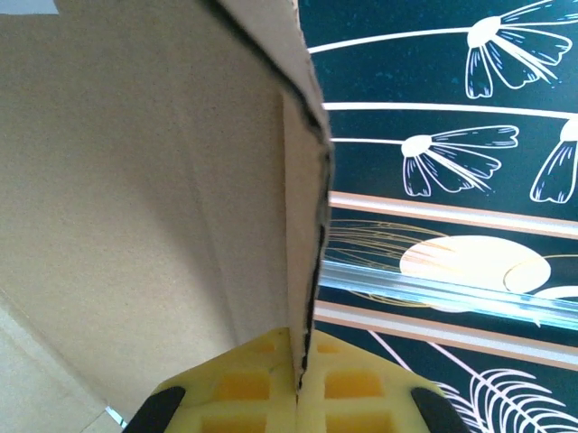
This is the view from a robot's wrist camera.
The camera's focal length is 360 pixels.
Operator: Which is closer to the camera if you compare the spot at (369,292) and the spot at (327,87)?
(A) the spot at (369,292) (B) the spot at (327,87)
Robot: (B)
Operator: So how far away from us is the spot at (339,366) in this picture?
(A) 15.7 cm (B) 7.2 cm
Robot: (B)
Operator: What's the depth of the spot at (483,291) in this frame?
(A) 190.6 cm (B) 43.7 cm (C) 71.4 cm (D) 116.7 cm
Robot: (C)
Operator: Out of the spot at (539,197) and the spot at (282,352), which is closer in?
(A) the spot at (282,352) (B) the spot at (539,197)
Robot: (A)
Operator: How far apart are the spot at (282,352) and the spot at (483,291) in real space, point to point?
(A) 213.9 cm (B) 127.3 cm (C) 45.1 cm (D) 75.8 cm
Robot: (D)
